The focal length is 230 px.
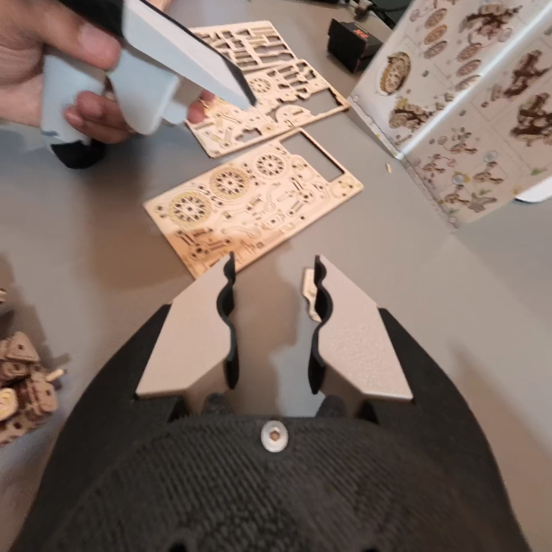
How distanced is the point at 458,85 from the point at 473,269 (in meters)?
0.14

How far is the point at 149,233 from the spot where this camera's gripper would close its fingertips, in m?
0.10

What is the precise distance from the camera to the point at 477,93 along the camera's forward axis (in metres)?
0.17

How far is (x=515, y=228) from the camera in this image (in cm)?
20.9

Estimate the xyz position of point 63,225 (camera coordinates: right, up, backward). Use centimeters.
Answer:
(-15.8, 3.7, -17.2)

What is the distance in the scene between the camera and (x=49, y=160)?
0.19m

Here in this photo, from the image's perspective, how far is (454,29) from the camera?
170mm

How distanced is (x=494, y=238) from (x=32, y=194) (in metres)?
0.38

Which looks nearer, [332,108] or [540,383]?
[540,383]

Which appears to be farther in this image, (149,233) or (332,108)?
(332,108)

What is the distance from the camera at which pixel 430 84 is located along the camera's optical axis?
0.622 feet

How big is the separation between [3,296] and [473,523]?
9.17 inches

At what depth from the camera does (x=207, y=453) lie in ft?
0.15

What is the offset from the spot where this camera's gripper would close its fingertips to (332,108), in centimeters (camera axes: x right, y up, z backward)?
(6.1, 16.6, -9.7)

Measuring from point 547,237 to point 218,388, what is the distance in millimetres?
305

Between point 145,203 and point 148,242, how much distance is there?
0.03 m

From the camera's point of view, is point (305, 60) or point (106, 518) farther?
point (305, 60)

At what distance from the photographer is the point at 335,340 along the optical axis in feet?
0.25

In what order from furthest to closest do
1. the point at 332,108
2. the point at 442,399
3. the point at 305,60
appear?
the point at 305,60 → the point at 332,108 → the point at 442,399

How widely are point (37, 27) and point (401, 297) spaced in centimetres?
26.1

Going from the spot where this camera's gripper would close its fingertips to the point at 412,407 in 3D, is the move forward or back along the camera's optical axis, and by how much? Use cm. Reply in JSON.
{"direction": "back", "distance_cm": 9.4}

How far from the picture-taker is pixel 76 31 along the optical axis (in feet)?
0.37

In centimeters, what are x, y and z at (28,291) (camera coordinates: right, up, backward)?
(-16.2, -1.0, -15.2)

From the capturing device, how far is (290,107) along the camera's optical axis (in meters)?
0.24

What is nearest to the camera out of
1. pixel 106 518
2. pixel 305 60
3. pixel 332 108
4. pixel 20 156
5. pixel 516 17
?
pixel 106 518

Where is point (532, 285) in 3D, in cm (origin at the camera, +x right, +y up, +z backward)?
(20.9, -0.8, -18.9)

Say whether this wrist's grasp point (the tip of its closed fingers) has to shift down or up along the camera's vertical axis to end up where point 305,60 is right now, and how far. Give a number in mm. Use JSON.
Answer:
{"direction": "up", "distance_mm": 238}
